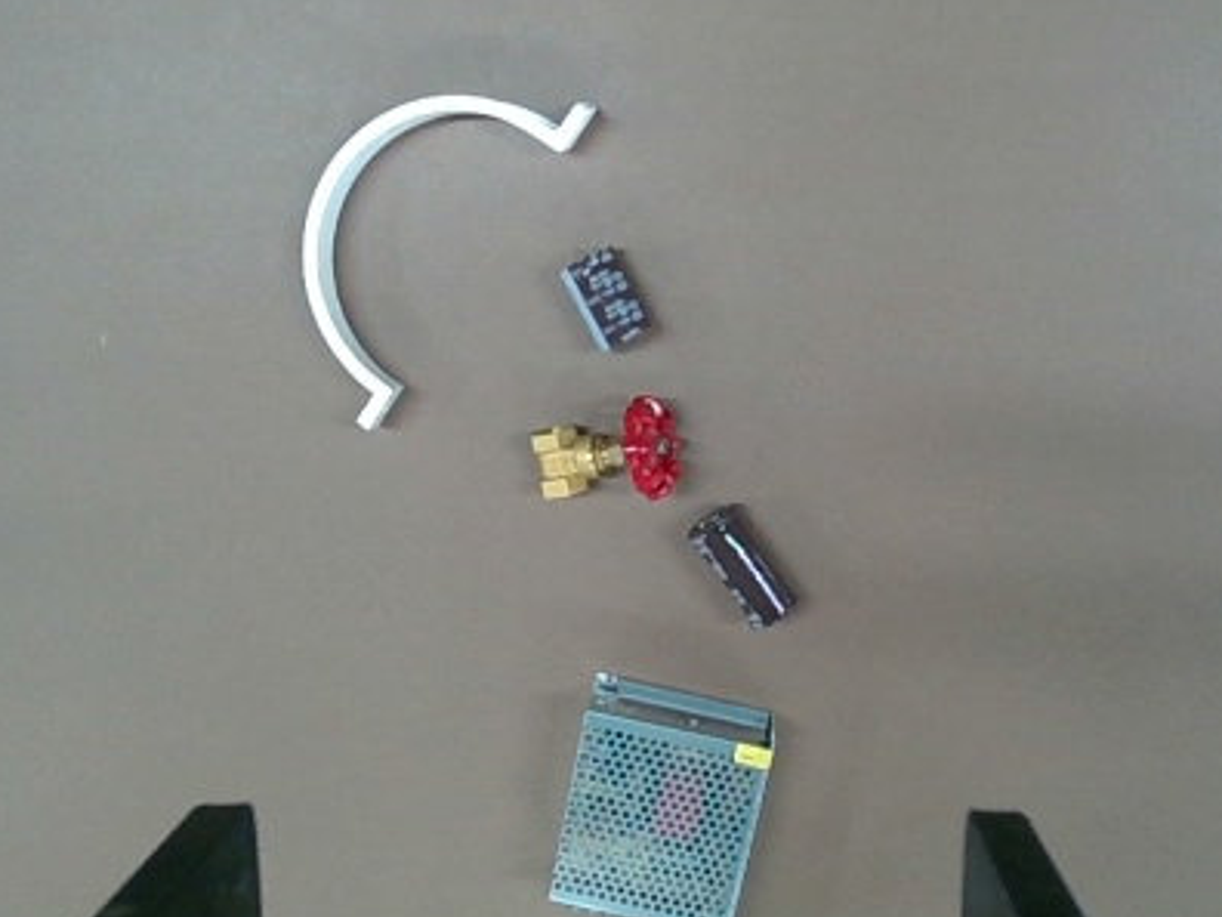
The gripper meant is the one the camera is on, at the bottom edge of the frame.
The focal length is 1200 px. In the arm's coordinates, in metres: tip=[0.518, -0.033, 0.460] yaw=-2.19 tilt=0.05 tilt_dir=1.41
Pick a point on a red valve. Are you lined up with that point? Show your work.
Red valve: pixel (652, 443)
Spot straight below the gripper: (709, 442)
Gap right in the picture ≈ -0.025 m
Gap up in the picture ≈ 0.006 m
Picture right, in the arm's axes = (cos(yaw), sin(yaw)) = (cos(-2.19), sin(-2.19)) = (-0.580, -0.814)
Picture up, in the arm's axes = (-sin(yaw), cos(yaw)) = (0.814, -0.580)
Move = gap right × picture right + gap up × picture up = -0.025 × (-0.580, -0.814) + 0.006 × (0.814, -0.580) = (0.019, 0.017) m
New position = tip + move = (0.518, -0.033) + (0.019, 0.017) = (0.537, -0.016) m
Length of the move = √(0.019² + 0.017²) = 0.025 m
Lined up (within 0.02 m)? 0.025 ≥ 0.02, so no
